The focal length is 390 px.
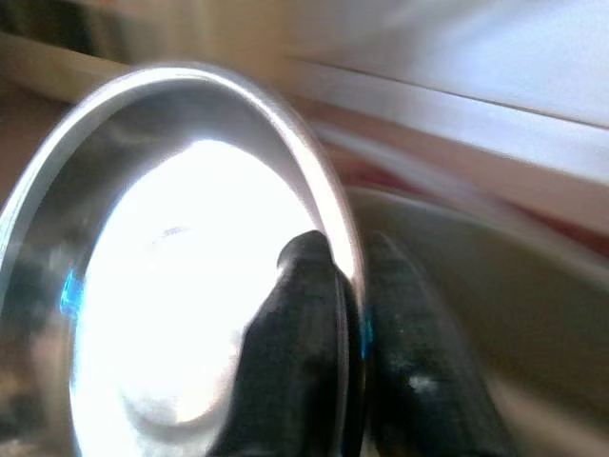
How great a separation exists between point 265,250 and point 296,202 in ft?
0.063

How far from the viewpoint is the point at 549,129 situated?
28.4 centimetres

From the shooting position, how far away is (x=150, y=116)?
0.472 ft

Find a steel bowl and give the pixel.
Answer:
(182, 276)

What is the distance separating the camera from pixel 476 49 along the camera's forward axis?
0.286m

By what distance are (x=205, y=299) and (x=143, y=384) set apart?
43 millimetres

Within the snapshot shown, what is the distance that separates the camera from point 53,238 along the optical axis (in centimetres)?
16.6

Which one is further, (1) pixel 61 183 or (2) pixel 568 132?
(2) pixel 568 132

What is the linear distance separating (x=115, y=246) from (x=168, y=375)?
6.1cm

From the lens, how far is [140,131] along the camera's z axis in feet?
0.488

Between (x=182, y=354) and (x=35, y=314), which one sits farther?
(x=35, y=314)

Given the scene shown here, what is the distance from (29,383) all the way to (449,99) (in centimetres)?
33.0

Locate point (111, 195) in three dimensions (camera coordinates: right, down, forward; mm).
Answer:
(-82, -12, 162)

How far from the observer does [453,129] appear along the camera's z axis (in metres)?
0.326

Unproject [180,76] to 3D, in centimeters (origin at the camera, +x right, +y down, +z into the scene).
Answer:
(-4.1, -4.9, 12.7)

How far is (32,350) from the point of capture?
6.23 inches

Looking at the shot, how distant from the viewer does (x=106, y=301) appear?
16.0cm

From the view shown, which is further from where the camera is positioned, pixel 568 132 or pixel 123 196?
pixel 568 132
